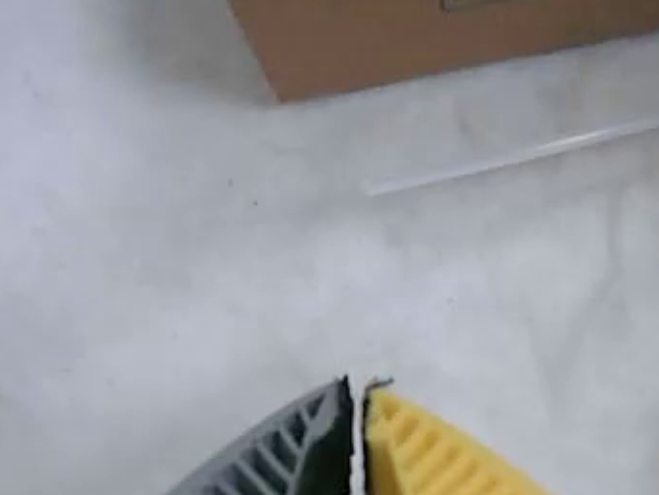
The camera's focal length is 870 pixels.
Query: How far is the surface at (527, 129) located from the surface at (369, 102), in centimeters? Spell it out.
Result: Five centimetres
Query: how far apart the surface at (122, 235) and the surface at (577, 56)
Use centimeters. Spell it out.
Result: Fourteen centimetres
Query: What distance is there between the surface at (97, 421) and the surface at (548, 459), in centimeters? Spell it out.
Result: Twelve centimetres
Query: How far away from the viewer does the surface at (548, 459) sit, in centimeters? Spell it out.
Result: Twenty-one centimetres
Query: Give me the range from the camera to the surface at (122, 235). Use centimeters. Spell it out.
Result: Twenty-five centimetres
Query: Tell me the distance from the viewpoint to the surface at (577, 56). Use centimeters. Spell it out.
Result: Twenty-four centimetres
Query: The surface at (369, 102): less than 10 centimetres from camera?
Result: No
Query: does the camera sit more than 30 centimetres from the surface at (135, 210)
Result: No
